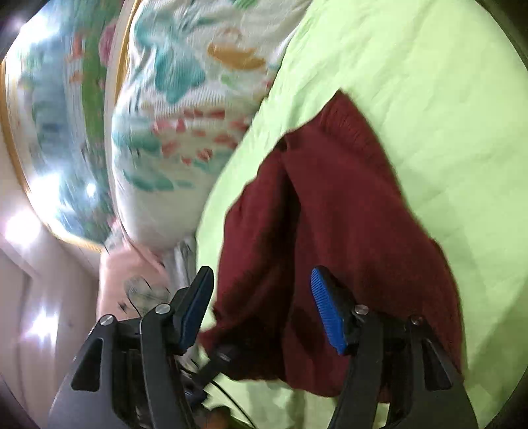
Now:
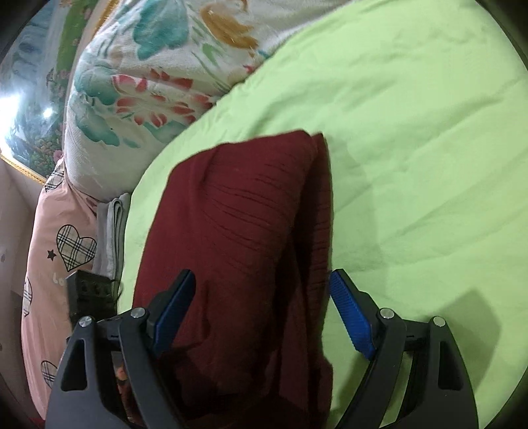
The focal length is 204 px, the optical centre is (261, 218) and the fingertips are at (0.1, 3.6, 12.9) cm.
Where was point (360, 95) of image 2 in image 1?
[356, 52]
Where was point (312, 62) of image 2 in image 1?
[312, 52]
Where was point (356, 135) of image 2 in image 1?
[366, 77]
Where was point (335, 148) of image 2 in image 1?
[356, 95]
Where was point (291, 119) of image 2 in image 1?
[317, 96]
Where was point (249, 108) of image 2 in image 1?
[280, 112]
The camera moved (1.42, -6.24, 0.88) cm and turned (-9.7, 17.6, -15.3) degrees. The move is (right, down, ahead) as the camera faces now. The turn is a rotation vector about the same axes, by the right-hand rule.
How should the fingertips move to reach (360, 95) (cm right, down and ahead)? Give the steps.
In image 1: (356, 52)
Lens distortion: too large to triangulate
Estimated depth ≈ 12.9 cm
Right of the camera ≈ 8.0 cm
Down from the camera ≈ -10.0 cm
From the fingertips = (right, down, depth) - fingertips = (8.0, -10.0, 12.9) - (0.1, 3.6, 12.9) = (7.9, -13.6, 0.0) cm
Is that point where the fingertips would close? no
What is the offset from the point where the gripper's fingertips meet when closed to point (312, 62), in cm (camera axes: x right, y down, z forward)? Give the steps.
In image 1: (312, 52)
Lens distortion: too large to triangulate
Estimated depth ≈ 17.7 cm
Right of the camera ≈ 5.8 cm
Down from the camera ≈ -17.7 cm
From the fingertips = (right, down, depth) - fingertips = (5.8, -17.7, 17.7) - (0.1, 3.6, 12.9) = (5.7, -21.3, 4.8) cm
Is that point where the fingertips would close? no
